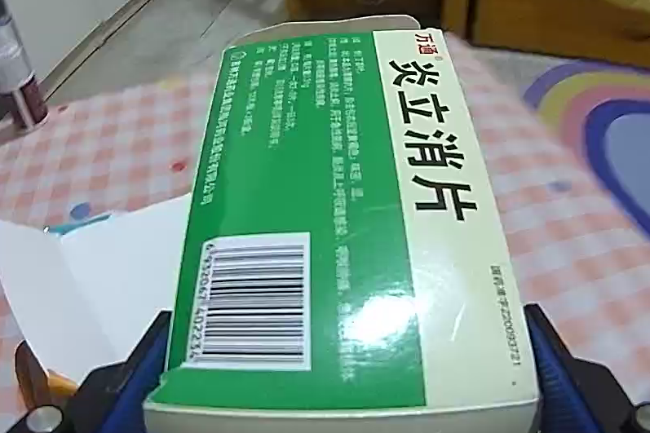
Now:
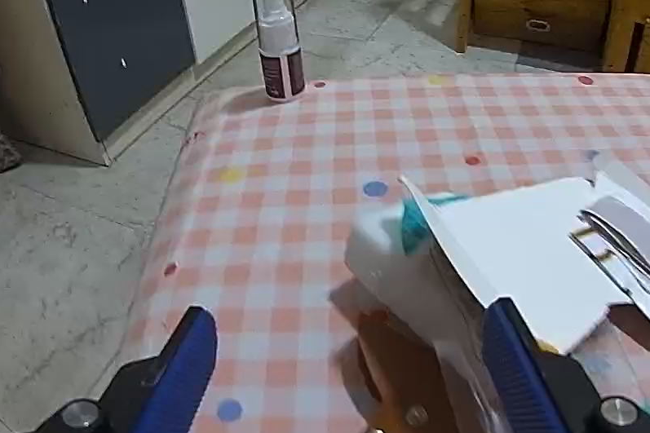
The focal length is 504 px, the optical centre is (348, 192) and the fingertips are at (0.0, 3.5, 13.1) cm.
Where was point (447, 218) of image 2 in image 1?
[68, 246]
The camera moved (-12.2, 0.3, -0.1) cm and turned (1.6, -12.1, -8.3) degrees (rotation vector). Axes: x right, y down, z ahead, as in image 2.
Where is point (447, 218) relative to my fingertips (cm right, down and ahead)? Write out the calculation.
Match in image 1: (68, 246)
Lens distortion: too large to triangulate
Depth by eye ~ 21.6 cm
Right of the camera = (x - centre x) * depth / focal length = (447 - 348) * 21.6 / 504 = 4.2 cm
Down from the camera = (y - centre y) * depth / focal length = (218 - 192) * 21.6 / 504 = 1.1 cm
From the fingertips = (right, down, depth) - fingertips = (4.2, 1.1, 21.6) - (0.0, 3.5, 13.1) = (4.2, -2.4, 8.5) cm
Would the fingertips close on that exact spot? no
